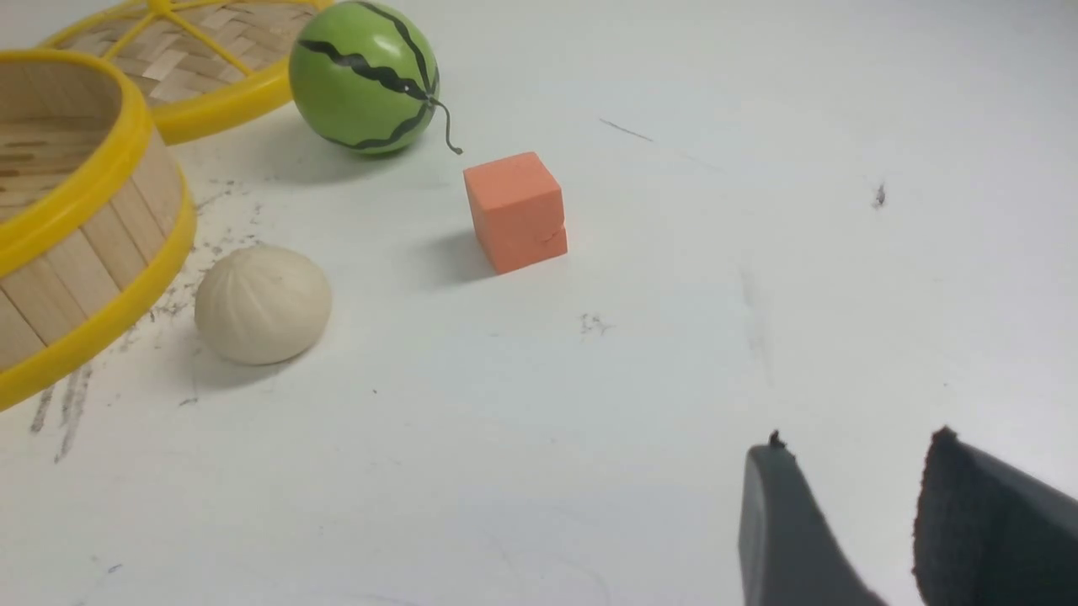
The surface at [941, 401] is 0.0 centimetres above the tabletop.
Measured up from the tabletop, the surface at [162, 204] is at 3.0 centimetres.
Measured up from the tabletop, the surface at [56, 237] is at 5.5 centimetres.
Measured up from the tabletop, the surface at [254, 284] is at 3.8 centimetres.
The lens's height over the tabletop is 21.9 centimetres.
